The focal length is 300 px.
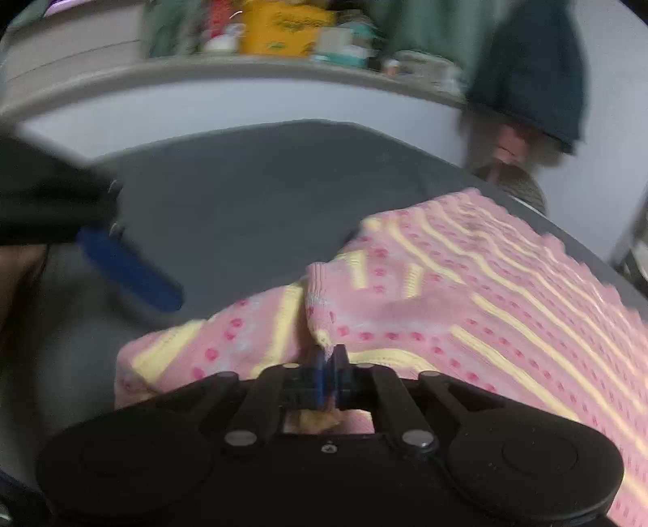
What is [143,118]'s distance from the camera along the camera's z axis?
0.373 metres

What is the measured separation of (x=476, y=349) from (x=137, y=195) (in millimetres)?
398

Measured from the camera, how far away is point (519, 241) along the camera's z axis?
359 mm

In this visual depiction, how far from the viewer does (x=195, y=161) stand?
1.315ft

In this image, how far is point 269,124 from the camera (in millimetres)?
583

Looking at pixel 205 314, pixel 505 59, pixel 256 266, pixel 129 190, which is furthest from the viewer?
pixel 505 59

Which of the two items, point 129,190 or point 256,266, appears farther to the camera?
point 129,190

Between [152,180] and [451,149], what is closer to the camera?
[152,180]

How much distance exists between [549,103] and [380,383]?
1.310 meters

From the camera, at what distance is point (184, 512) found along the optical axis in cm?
3.7

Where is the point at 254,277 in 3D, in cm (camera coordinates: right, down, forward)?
(-6.0, -0.3, 23.3)

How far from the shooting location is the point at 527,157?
120.6 cm

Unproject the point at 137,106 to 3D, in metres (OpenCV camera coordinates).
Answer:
(-0.311, -0.282, 0.351)

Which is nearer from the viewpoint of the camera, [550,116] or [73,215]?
[73,215]

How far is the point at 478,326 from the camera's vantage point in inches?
8.45

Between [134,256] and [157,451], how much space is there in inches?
4.03

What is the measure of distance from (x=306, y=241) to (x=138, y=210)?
0.650 feet

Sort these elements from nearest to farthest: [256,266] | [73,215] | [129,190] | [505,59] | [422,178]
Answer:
[73,215] → [256,266] → [129,190] → [422,178] → [505,59]

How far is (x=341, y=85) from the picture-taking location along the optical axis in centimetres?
62.9

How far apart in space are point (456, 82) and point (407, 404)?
4.307ft

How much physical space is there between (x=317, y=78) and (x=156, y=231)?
52.5 centimetres

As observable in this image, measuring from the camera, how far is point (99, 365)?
150mm

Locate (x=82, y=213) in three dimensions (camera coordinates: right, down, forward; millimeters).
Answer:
(-101, -27, 90)
